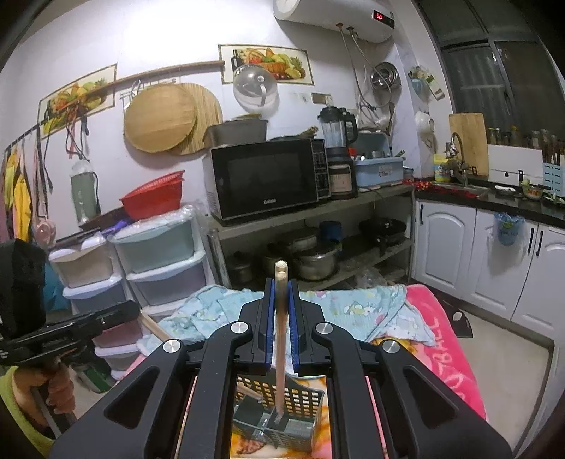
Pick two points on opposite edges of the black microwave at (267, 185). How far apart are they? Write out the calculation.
Actual span ≈ 25.6 cm
Edge pixels: (261, 142), (271, 211)
Span in pixels = √((271 - 261)² + (211 - 142)²) = 70 px
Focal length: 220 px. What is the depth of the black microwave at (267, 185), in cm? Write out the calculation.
Depth = focal length × actual span / span in pixels = 220 × 25.6 / 70 = 80.5 cm
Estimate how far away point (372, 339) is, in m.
0.422
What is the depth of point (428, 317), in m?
0.429
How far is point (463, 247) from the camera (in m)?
0.912
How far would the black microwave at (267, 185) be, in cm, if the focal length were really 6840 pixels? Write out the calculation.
Depth = focal length × actual span / span in pixels = 6840 × 25.6 / 70 = 2501.5 cm
